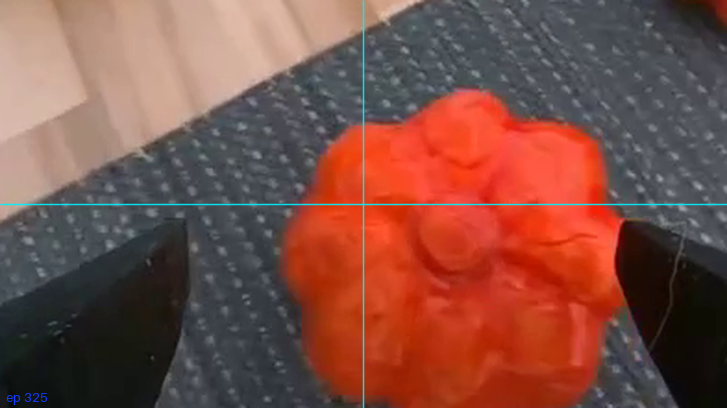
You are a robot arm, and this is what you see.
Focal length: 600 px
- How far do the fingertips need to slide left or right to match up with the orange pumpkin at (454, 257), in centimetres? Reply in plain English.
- The lateral offset of the orange pumpkin at (454, 257) from the gripper fingertips is 0.8 cm to the right.
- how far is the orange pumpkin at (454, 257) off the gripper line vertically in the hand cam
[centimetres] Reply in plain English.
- The gripper-frame vertical offset from the gripper line to the orange pumpkin at (454, 257) comes out to 0.6 cm down.
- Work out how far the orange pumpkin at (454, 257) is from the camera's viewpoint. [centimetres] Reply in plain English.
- Looking through the camera, the orange pumpkin at (454, 257) is about 11.6 cm away.
